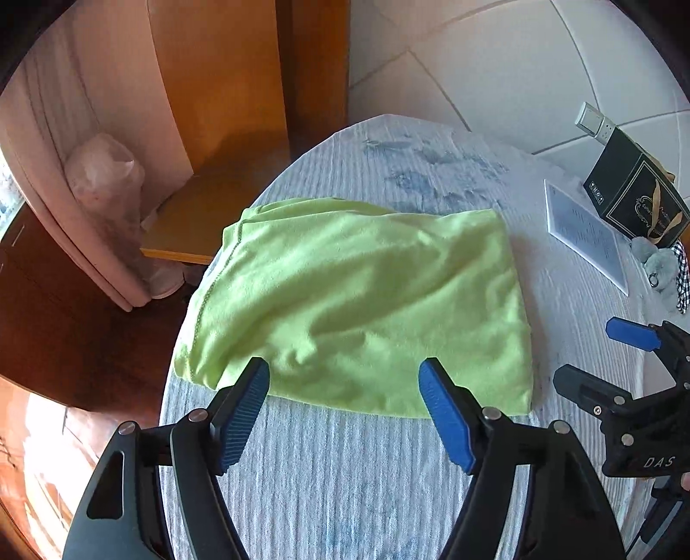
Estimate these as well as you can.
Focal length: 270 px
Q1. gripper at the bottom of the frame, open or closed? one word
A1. Open

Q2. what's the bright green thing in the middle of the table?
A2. It's a piece of lime green cloth, possibly a folded garment.

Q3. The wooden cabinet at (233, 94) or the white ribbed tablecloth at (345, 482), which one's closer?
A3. white ribbed tablecloth

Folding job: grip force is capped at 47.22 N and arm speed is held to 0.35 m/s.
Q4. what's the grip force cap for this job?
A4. The grip force cap is 47.22 N.

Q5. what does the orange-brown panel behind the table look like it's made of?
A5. It looks like it's made of wood.

